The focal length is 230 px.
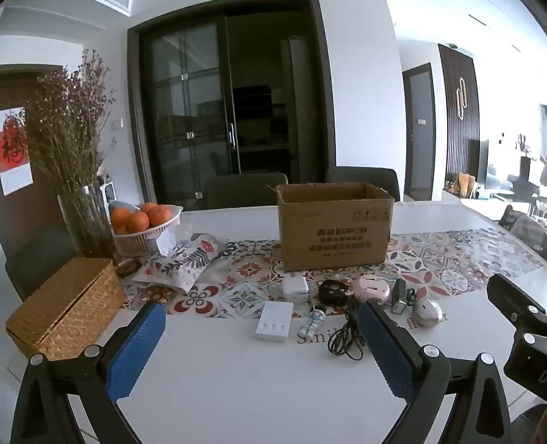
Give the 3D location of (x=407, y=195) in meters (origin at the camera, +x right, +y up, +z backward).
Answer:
(2.269, 0.480, -3.476)

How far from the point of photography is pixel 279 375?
0.259 meters

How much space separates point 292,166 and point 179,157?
0.942 meters

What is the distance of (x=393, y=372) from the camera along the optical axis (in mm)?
66

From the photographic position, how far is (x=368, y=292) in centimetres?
35.0

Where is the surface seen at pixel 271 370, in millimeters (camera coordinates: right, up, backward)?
(0, -199, -266)

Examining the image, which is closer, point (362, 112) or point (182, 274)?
point (182, 274)

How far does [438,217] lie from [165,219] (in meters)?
0.924

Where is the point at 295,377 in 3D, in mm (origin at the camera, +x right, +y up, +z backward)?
(31, -201, -254)

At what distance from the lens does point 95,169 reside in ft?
1.406

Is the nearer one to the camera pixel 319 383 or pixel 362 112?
pixel 319 383

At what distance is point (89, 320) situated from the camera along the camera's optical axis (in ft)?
0.927

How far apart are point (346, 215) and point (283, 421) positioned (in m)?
0.361

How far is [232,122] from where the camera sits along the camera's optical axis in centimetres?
163.9

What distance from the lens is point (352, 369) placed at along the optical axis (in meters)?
0.254

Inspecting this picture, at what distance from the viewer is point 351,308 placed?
1.137 feet

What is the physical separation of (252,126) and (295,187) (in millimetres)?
1437

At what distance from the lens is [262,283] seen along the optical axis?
0.455 metres

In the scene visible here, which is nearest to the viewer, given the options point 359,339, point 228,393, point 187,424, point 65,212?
point 187,424

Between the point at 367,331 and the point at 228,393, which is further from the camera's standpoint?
the point at 228,393

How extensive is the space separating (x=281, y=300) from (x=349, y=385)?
0.191 m

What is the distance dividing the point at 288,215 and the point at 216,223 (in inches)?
16.20

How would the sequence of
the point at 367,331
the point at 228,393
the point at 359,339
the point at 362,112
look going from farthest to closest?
1. the point at 362,112
2. the point at 359,339
3. the point at 228,393
4. the point at 367,331
